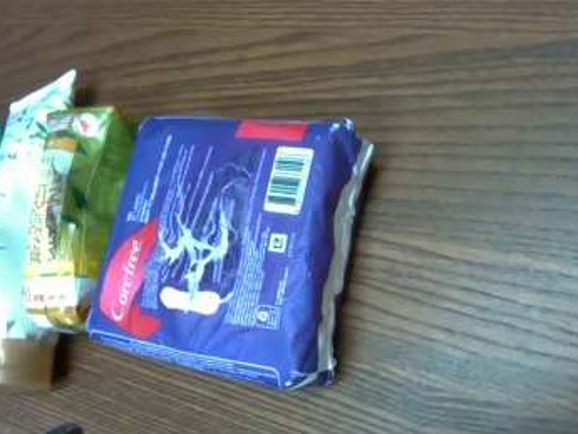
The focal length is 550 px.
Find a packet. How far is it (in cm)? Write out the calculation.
Pixel: (92, 134)
Edges: (51, 328), (95, 107)
Size in pixels = √((95 − 51)² + (328 − 107)²) = 225 px
True size ≈ 13.1 cm
Depth = focal length × true size ÷ size in pixels = 550 × 13.1 ÷ 225 = 32.0 cm
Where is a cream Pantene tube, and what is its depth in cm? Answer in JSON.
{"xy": [7, 344], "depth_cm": 31.1}
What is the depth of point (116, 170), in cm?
33.1
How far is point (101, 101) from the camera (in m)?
0.384
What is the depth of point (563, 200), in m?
0.268
